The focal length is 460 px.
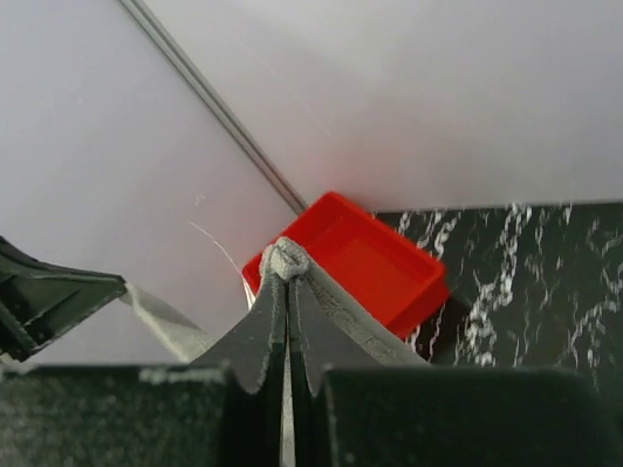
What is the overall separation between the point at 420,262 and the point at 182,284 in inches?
19.62

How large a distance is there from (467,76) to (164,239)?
646 millimetres

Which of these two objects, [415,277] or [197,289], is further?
[197,289]

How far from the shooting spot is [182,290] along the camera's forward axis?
0.974m

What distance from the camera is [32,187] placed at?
771 millimetres

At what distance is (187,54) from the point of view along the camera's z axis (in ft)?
3.066

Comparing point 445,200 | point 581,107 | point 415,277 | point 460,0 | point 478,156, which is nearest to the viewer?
point 460,0

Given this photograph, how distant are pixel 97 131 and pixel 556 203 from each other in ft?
2.773

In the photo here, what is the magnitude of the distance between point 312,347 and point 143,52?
0.961 m

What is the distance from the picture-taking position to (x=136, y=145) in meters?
0.897

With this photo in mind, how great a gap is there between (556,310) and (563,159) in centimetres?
24.2

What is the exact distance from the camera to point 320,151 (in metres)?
0.997

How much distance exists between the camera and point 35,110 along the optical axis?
2.533ft

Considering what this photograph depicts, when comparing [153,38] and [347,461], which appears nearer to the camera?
[347,461]

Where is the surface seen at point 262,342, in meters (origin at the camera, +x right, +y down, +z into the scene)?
(-0.010, 0.022, 0.092)

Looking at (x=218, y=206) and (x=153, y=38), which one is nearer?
(x=153, y=38)

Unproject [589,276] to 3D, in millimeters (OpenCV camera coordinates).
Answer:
(414, 64, 696)

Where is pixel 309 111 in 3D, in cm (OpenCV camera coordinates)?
(-0.4, -24.3, 91.1)

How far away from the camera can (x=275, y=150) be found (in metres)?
1.067

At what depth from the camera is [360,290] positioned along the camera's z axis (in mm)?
942

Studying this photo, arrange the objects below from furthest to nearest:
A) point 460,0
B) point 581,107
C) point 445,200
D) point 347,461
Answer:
1. point 445,200
2. point 581,107
3. point 460,0
4. point 347,461

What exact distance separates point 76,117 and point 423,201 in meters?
0.703

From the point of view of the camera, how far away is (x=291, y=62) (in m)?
0.829
